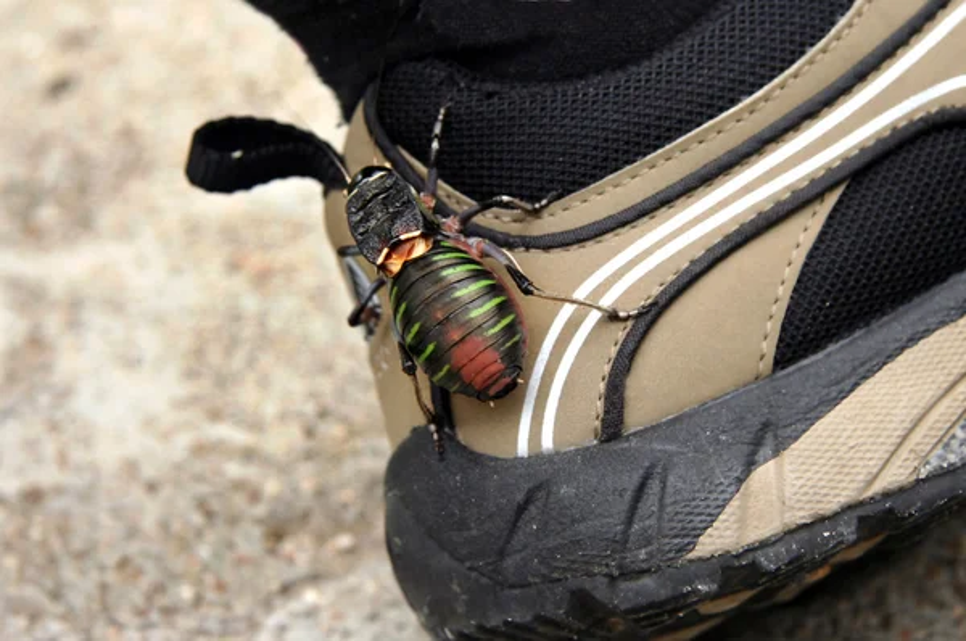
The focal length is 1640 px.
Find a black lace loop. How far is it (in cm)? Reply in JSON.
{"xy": [258, 155], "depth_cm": 29.1}
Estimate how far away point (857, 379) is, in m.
0.26
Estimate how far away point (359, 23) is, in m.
0.28
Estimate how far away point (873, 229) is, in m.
0.27
